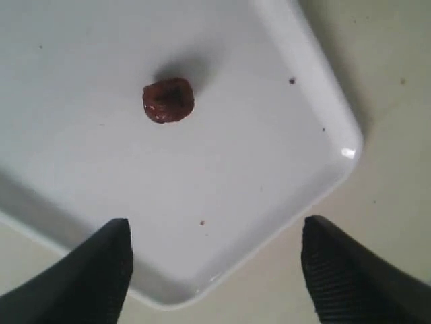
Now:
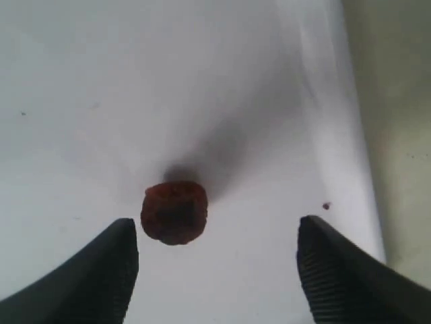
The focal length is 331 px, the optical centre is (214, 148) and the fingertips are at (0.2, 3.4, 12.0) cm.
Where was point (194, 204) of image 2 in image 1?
[180, 88]
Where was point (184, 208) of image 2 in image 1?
[174, 91]
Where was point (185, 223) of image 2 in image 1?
[177, 102]
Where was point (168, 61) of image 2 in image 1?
out of view
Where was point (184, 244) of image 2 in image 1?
[178, 121]
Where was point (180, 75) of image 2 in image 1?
out of view
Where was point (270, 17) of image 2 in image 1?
out of view
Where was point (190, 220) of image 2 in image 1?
[180, 99]
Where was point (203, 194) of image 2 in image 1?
[188, 84]
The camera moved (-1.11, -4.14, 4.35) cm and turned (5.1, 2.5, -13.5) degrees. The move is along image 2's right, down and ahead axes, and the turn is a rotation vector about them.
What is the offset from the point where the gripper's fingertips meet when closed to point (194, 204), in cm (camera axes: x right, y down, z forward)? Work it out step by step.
Same point in image 1: (180, 88)
Lens distortion: small
Corrected for the turn = (180, 88) rotated by (-5.1, -2.5, 13.5) degrees = (177, 110)
Disparity in y = 110 - 204 = -94 px
Pixels from centre = 110 - 148 = -38 px
Depth = (focal length × move down - pixels from centre × move ahead) / disparity = (331 × (-4.14) - (-38) × 4.35) / (-94) = (-1370.34 - (-165.3)) / (-94) = -1205.04 / (-94) = 12.8 cm
Right of the camera = (x - centre x) × depth / focal length = (194 - 214) × 12.8 / 331 = -0.8 cm
Down from the camera = (y - centre y) × depth / focal length = (204 - 148) × 12.8 / 331 = 2.2 cm
Offset = (right, down, depth) - fingertips = (-0.8, 2.2, 12.8) - (0.2, 3.4, 12.0) = (-1.0, -1.2, 0.8) cm
Would closing now pinch that exact spot? maybe
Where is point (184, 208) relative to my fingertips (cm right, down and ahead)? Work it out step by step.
Same point in image 1: (174, 91)
Lens distortion: small
Corrected for the turn = (174, 91) rotated by (-5.1, -2.5, 13.5) degrees = (171, 111)
Disparity in y = 111 - 208 = -97 px
Pixels from centre = 111 - 148 = -37 px
Depth = (focal length × move down - pixels from centre × move ahead) / disparity = (331 × (-4.14) - (-37) × 4.35) / (-97) = (-1370.34 - (-160.95)) / (-97) = -1209.39 / (-97) = 12.5 cm
Right of the camera = (x - centre x) × depth / focal length = (184 - 214) × 12.5 / 331 = -1.1 cm
Down from the camera = (y - centre y) × depth / focal length = (208 - 148) × 12.5 / 331 = 2.3 cm
Offset = (right, down, depth) - fingertips = (-1.1, 2.3, 12.5) - (0.2, 3.4, 12.0) = (-1.3, -1.1, 0.5) cm
Would closing now pinch that exact spot? maybe
